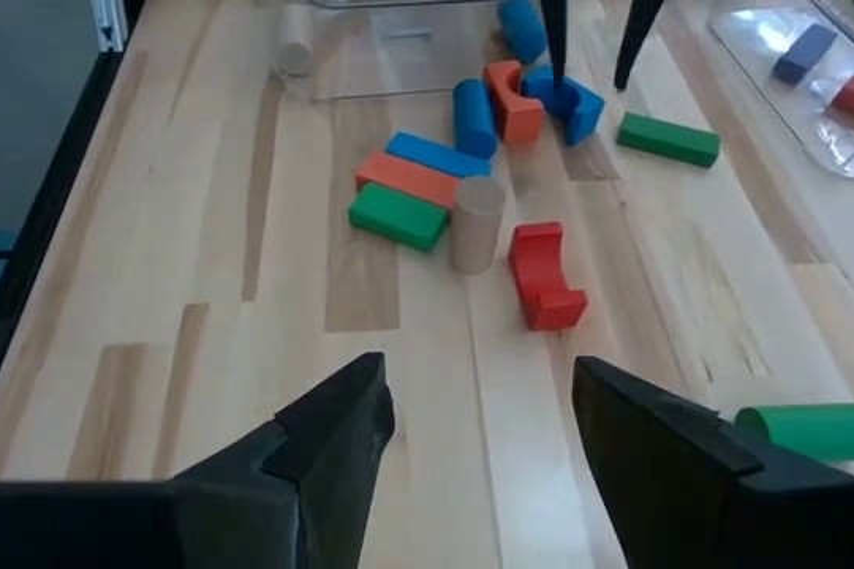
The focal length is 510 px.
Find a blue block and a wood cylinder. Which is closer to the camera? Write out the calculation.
Blue block: pixel (421, 150), depth ≈ 37.6 cm
Wood cylinder: pixel (478, 212), depth ≈ 28.7 cm
Compare the depths: 28.7 < 37.6
Answer: wood cylinder
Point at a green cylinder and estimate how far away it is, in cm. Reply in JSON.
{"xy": [835, 433], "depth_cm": 25.7}
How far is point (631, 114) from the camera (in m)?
0.405
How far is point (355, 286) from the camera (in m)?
0.329
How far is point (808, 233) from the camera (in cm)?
36.3
